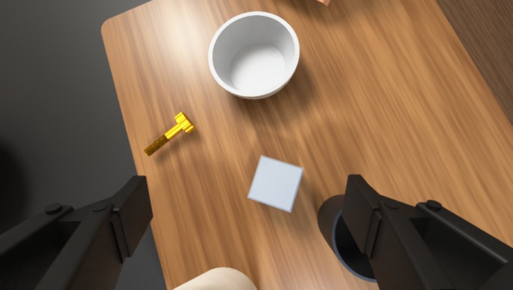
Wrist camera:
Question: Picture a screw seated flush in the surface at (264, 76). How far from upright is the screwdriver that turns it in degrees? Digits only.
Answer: 0

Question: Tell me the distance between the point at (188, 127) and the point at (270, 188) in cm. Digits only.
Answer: 9.1

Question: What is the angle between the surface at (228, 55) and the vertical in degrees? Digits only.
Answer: 25

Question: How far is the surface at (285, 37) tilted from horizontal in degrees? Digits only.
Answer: 75

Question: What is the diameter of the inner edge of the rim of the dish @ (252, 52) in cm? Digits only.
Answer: 6.9

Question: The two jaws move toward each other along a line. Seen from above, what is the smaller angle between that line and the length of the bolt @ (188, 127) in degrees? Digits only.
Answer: 38

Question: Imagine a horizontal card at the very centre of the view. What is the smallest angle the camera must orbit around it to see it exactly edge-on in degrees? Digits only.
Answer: 78

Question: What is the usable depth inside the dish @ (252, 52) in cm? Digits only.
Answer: 2.7

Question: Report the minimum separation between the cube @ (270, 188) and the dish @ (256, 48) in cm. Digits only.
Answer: 4.8

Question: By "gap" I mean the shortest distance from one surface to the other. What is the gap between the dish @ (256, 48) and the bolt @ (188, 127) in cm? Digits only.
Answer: 4.2

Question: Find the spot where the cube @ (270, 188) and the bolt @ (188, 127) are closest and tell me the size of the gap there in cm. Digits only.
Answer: 6.8

